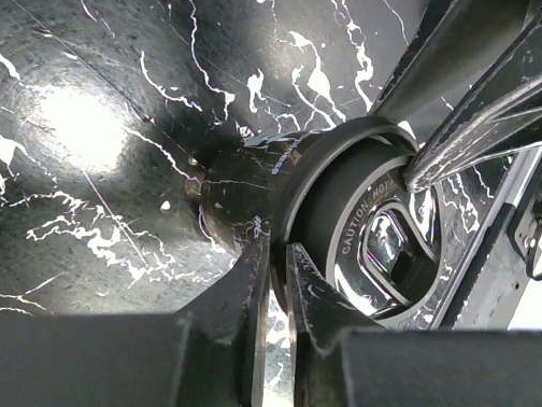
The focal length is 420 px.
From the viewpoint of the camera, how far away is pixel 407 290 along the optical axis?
0.173 metres

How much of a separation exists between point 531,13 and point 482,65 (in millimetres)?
23

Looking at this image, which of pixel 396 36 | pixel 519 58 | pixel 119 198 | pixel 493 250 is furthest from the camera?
pixel 493 250

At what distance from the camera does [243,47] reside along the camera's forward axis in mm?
226

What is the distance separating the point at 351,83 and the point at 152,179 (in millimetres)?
148

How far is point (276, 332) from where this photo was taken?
281 mm

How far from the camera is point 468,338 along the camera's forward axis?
3.3 cm

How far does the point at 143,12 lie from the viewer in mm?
193

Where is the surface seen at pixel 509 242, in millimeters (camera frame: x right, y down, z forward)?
(266, 44, 457)

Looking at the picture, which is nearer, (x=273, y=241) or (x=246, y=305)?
(x=246, y=305)

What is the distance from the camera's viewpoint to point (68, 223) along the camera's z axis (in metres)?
0.192

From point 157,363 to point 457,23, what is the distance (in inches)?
5.55

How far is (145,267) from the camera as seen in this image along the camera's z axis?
0.218m

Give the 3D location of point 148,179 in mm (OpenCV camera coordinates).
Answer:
(-60, -12, 210)

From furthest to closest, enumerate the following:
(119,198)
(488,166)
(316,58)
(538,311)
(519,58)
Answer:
(538,311) > (488,166) > (316,58) > (119,198) > (519,58)

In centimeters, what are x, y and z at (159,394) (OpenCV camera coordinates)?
(-1.0, 1.7, 3.8)

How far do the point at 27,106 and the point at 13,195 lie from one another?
0.038 meters

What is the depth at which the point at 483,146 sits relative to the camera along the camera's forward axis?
0.148 metres

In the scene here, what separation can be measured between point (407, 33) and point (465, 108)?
0.650 feet

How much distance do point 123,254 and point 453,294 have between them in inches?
13.27

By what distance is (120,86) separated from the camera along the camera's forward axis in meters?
0.194

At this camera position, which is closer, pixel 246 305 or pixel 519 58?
pixel 246 305

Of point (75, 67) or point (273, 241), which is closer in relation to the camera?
point (273, 241)
